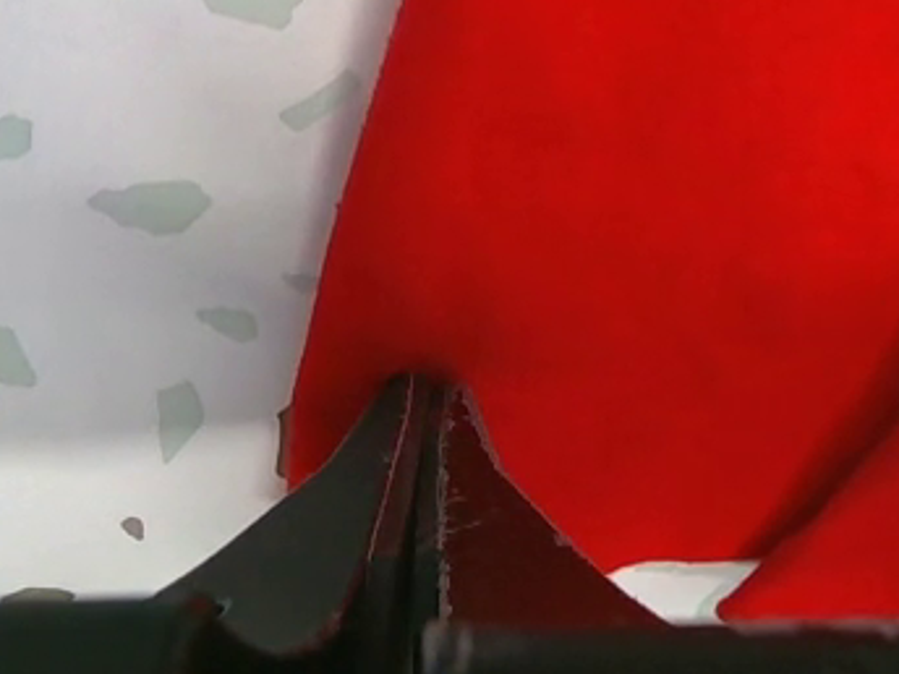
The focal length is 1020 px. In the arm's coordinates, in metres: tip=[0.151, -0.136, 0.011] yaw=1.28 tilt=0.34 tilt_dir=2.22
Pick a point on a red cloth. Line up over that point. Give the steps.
Red cloth: pixel (829, 168)
Where the gripper would land: (426, 389)
Gap right in the picture ~ 0.057 m
Gap up in the picture ~ 0.033 m
Picture right, in the arm's axes = (cos(yaw), sin(yaw)) = (cos(1.28), sin(1.28)) = (0.287, 0.958)
Picture up, in the arm's axes = (-sin(yaw), cos(yaw)) = (-0.958, 0.287)
Move = gap right * picture right + gap up * picture up = 0.057 * (0.287, 0.958) + 0.033 * (-0.958, 0.287) = (-0.015, 0.064) m
New position = tip + move = (0.151, -0.136) + (-0.015, 0.064) = (0.136, -0.072) m
Length of the move = sqrt((-0.015)**2 + 0.064**2) = 0.066 m
Already lined up (within 0.02 m)? 0.066 >= 0.02, so no
